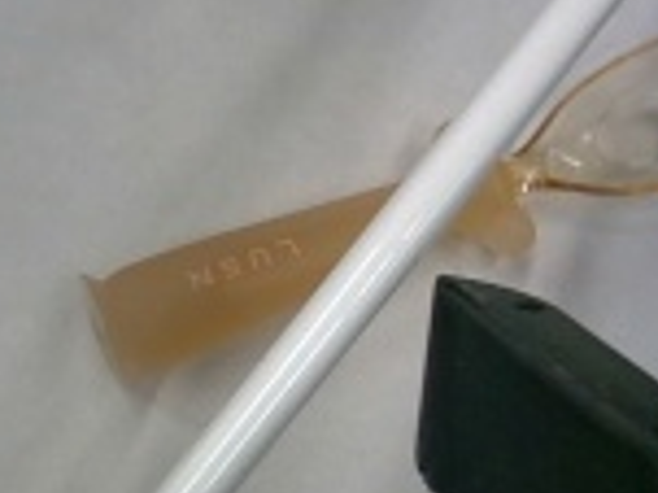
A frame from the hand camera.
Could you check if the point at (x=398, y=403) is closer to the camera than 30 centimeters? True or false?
true
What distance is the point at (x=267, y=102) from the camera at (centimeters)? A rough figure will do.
19 centimeters
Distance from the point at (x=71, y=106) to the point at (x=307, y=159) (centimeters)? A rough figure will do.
5 centimeters
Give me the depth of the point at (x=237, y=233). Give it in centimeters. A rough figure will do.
17 centimeters
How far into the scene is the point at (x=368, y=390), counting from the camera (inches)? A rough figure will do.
7 inches
